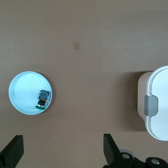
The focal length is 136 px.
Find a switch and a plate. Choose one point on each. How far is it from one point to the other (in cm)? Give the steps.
Switch: at (43, 99), depth ≈ 55.0 cm
Plate: at (22, 94), depth ≈ 58.4 cm
Offset in the image plane ≈ 9.8 cm
Depth offset = 58.4 - 55.0 = 3.4 cm
Distance = sqrt(offset in the image plane^2 + depth offset^2) = sqrt(9.8^2 + 3.4^2) = 10.4 cm
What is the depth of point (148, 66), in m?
0.54
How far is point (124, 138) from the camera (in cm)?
58.3
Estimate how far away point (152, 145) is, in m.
0.58
